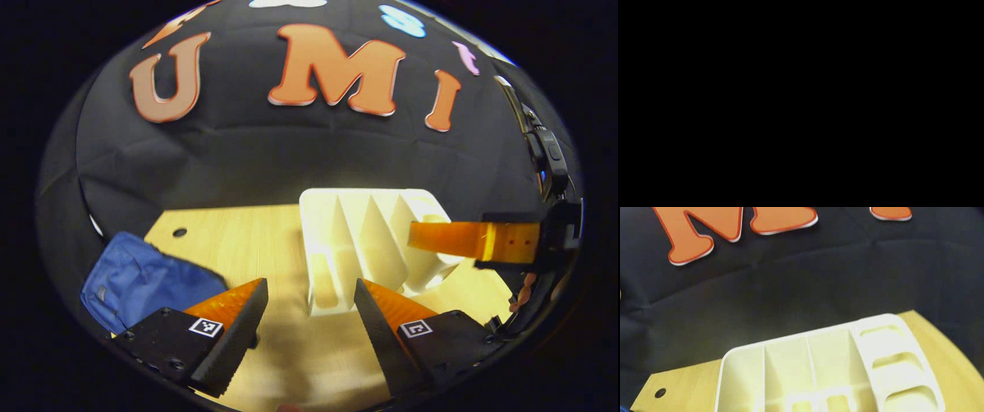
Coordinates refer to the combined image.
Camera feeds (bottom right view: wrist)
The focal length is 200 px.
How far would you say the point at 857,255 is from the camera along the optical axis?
0.473 metres

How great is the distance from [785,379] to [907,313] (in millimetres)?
505

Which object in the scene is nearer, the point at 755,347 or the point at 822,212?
the point at 755,347

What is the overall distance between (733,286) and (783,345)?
0.228m

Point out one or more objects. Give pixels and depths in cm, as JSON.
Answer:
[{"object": "white utensil tray", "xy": [827, 390], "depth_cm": 39.1}]

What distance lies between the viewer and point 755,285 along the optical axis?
0.468m

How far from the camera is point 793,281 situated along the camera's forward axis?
0.483 metres

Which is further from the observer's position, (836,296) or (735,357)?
(836,296)

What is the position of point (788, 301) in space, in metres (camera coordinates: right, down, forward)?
(-0.036, -0.022, 0.517)

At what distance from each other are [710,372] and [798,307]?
0.371 meters

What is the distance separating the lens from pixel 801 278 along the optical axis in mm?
481

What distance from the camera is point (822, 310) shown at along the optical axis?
1.819 feet

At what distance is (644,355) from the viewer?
0.493 metres

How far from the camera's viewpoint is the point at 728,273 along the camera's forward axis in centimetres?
43.2

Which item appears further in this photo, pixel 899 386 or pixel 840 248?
pixel 840 248

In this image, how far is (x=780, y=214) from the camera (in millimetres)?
374

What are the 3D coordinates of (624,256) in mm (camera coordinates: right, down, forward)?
(-415, -188, 324)

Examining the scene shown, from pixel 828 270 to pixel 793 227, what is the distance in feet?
0.484
